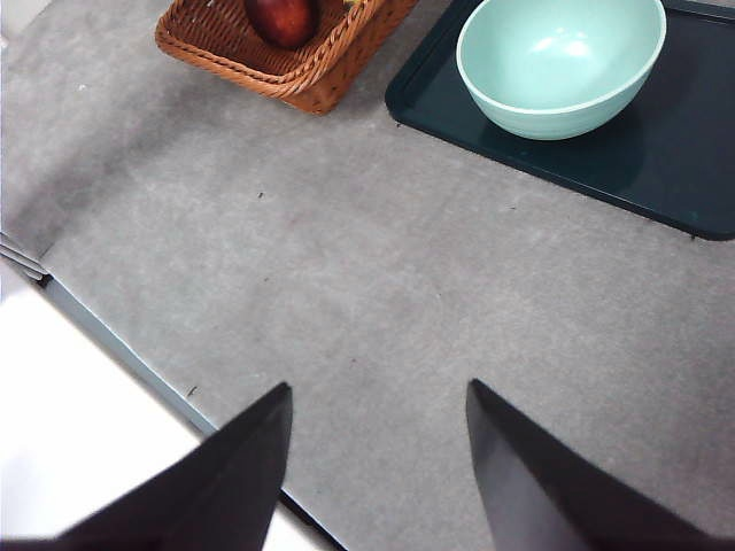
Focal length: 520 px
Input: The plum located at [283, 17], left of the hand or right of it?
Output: From what I can see, left.
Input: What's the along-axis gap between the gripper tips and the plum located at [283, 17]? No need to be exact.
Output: The plum located at [283, 17] is 37cm ahead.
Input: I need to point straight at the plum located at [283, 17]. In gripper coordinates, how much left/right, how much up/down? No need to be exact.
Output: Go 8cm left and 11cm up.
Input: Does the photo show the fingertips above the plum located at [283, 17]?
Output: No.
